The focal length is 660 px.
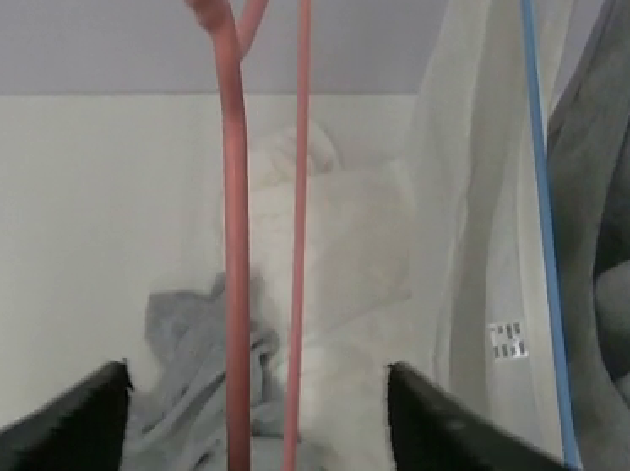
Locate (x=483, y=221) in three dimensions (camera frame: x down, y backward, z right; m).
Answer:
(-0.005, -0.295, 0.073)

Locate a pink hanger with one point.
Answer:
(233, 378)

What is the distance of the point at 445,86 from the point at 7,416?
39.4 centimetres

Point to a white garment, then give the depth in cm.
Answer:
(482,193), 29.2 cm

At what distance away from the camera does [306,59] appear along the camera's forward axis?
564 mm

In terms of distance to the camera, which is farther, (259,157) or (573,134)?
(259,157)

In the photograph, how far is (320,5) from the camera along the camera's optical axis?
528 millimetres

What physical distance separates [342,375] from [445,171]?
0.618ft

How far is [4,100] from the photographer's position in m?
0.615

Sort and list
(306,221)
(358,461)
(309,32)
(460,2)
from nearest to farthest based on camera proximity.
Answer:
(460,2) < (358,461) < (306,221) < (309,32)

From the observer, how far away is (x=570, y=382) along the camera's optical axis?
0.268 meters

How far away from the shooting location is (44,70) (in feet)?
1.927

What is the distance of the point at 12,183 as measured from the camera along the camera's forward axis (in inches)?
22.66

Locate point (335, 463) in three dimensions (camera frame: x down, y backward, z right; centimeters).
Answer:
(15.3, -43.5, 1.3)

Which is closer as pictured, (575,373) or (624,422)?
(624,422)

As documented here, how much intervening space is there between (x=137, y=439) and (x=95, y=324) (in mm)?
117

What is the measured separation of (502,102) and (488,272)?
7.1 cm

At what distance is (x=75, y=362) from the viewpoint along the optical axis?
50.3 cm

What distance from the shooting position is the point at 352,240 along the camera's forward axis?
51.2 centimetres
